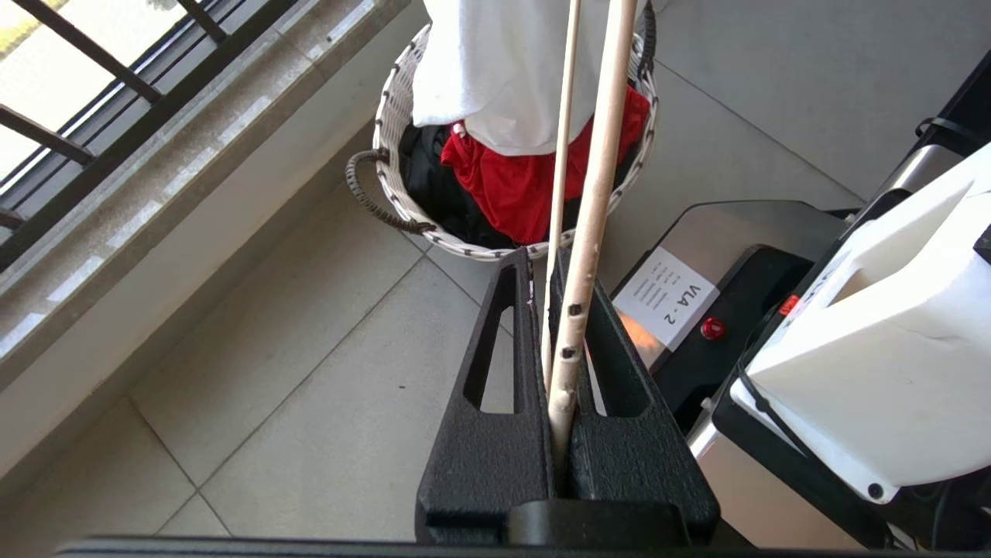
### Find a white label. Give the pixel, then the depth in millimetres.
[673, 297], 677 mm

